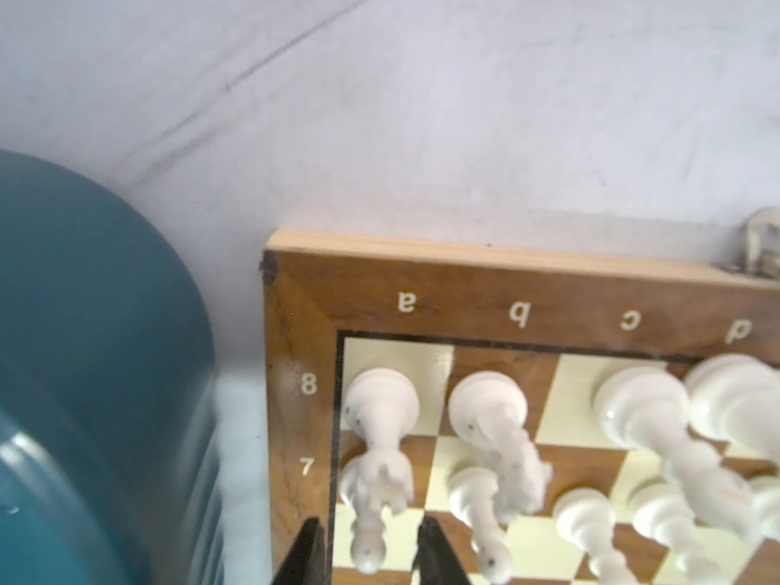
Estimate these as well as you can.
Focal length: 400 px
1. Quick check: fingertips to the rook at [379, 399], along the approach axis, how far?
11 mm.
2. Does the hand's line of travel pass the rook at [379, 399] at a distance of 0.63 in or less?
No.
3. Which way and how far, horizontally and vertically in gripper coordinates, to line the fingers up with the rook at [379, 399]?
4 mm to the right; 30 mm up.
